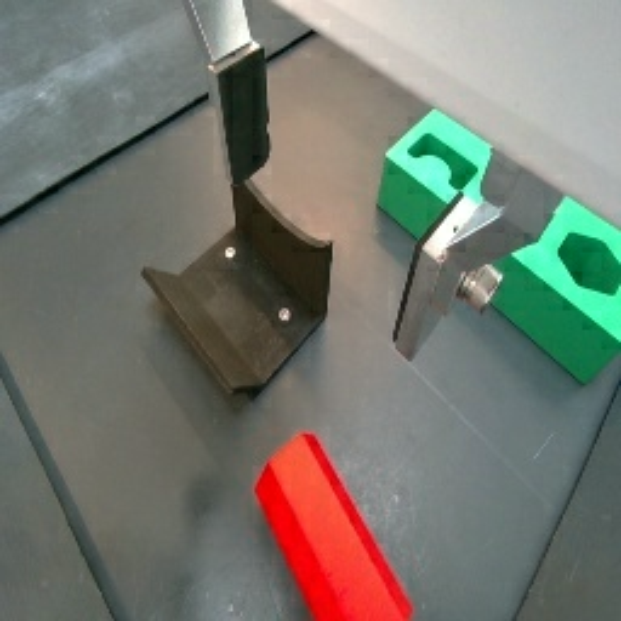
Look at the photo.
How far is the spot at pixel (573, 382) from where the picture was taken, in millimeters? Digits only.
319
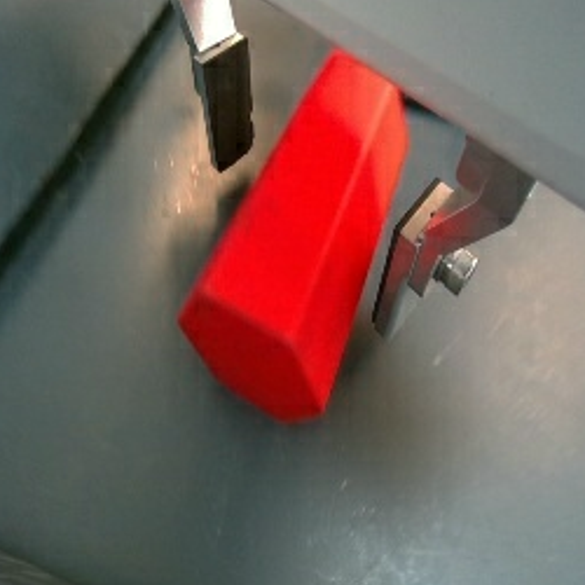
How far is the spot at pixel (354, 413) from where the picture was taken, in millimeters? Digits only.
131
